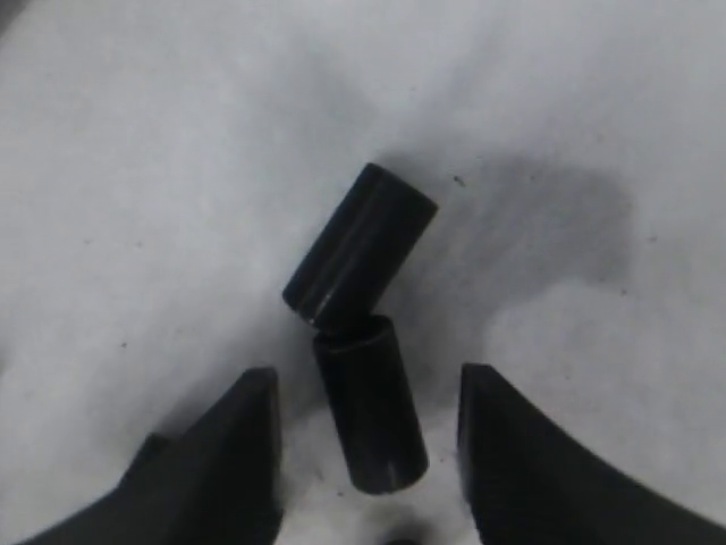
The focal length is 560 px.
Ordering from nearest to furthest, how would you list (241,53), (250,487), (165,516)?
(165,516), (250,487), (241,53)

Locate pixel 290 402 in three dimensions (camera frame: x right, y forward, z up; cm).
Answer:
(-1.7, 13.1, -3.6)

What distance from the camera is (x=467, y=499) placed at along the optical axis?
0.111 metres

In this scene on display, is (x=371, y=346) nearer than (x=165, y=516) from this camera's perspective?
No

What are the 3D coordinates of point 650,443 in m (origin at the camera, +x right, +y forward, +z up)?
(0.072, 0.143, -0.049)

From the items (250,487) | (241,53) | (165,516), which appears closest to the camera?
(165,516)

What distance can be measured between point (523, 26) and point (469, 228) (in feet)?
0.147

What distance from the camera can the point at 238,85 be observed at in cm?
11.8

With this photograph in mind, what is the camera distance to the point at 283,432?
133mm

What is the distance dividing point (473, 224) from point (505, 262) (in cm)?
1.2

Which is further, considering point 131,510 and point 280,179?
point 280,179

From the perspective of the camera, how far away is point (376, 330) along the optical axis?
113 millimetres

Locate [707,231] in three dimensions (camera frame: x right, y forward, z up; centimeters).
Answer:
(8.1, 13.4, 0.4)

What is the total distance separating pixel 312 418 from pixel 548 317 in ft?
0.200

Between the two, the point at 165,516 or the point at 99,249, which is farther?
the point at 99,249

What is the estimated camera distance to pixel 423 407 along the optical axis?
135 mm

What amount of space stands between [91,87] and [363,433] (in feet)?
0.291

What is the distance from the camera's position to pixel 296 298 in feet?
0.369

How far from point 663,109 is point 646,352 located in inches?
2.27

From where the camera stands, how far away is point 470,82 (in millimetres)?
122

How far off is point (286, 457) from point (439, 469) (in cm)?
3.8

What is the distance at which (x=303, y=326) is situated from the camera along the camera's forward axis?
0.420 feet

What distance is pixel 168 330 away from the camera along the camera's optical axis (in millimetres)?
125
